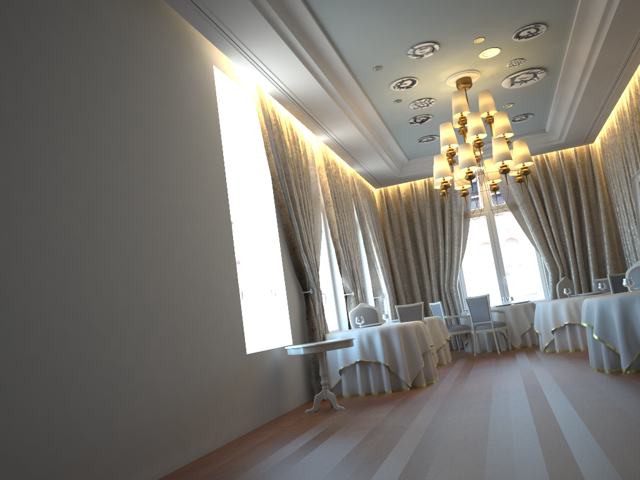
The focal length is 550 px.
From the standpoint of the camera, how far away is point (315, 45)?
6.65m

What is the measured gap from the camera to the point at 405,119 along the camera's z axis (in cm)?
981

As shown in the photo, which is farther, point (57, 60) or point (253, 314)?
point (253, 314)

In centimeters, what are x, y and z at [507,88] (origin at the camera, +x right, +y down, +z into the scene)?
(306, -247, 903)

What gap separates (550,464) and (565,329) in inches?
255

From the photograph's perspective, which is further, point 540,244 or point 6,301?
point 540,244

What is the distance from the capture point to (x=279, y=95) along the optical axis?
7443 millimetres

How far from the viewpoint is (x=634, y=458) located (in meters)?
3.03

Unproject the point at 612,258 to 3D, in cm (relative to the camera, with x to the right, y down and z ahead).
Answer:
(620, 39, 1176)

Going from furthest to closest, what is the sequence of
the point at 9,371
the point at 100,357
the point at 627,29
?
the point at 627,29, the point at 100,357, the point at 9,371

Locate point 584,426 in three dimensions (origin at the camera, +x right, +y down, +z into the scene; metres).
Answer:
(1.86, 1.31, 3.90)

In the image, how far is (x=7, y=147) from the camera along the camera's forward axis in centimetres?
334

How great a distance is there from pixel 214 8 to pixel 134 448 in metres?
3.95

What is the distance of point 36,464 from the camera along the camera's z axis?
313 cm

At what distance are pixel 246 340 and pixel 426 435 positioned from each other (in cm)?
1796

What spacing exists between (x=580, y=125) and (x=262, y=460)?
9379 mm

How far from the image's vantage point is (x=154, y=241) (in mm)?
4623

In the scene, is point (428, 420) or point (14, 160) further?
point (428, 420)

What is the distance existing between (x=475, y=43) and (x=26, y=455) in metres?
6.78

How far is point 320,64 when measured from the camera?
7014mm

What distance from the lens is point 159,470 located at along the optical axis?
13.6ft

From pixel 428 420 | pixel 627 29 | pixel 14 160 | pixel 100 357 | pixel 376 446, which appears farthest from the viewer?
pixel 627 29

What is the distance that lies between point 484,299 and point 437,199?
352cm
